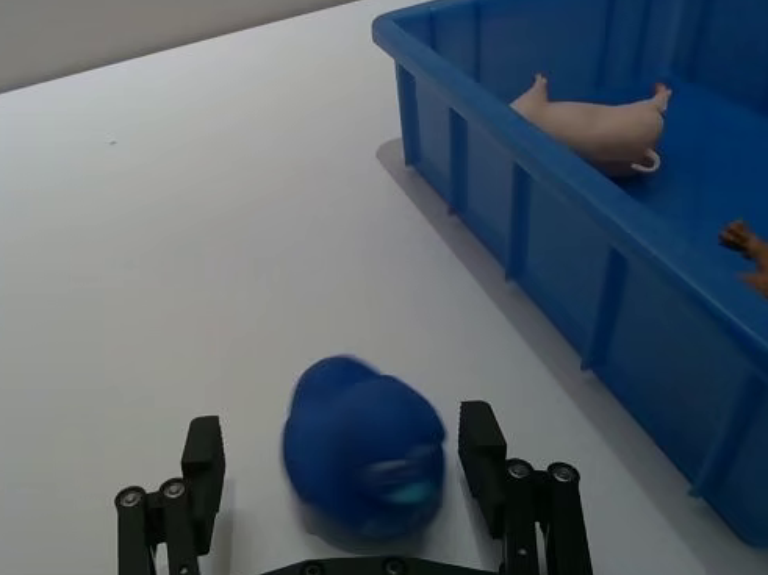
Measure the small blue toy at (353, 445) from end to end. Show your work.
Real span: about 4.6 cm
Opposite edges: (289, 414), (442, 490)
Apparent span = sqrt((442 - 289)^2 + (490 - 414)^2) = 171 px
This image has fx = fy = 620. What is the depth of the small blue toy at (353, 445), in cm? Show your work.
Depth = focal length * real span / apparent span = 620 * 4.6 / 171 = 16.7 cm
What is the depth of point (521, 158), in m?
0.177
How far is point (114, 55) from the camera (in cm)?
49.0
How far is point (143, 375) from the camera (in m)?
0.224
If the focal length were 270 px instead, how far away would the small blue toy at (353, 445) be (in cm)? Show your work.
Depth = focal length * real span / apparent span = 270 * 4.6 / 171 = 7.3 cm
